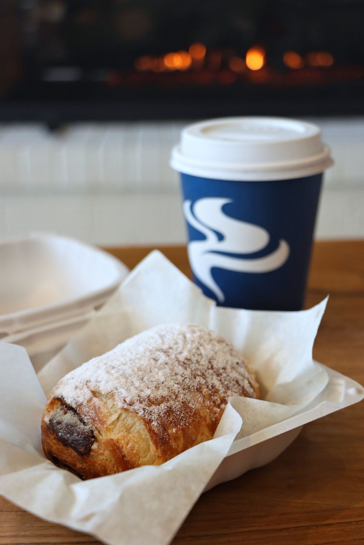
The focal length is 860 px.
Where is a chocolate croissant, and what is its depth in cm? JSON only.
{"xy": [143, 401], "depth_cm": 34.9}
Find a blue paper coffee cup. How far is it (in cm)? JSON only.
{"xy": [251, 207], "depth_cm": 48.3}
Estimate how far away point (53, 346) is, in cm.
43.1
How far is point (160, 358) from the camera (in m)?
0.370
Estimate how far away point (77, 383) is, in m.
0.360
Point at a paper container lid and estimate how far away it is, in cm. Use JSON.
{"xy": [251, 149], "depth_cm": 47.1}
